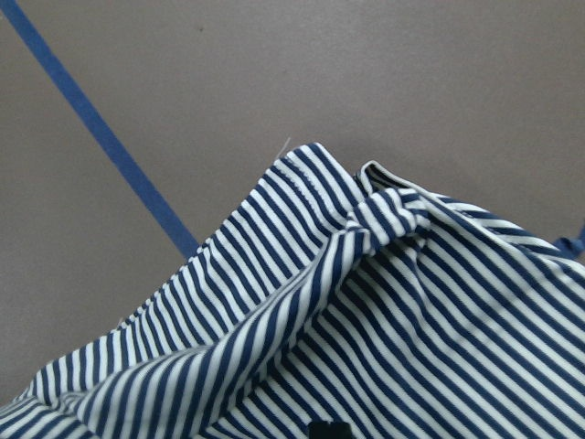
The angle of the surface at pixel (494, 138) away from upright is 90°.
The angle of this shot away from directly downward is 14°.
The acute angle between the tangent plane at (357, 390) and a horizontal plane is 6°.
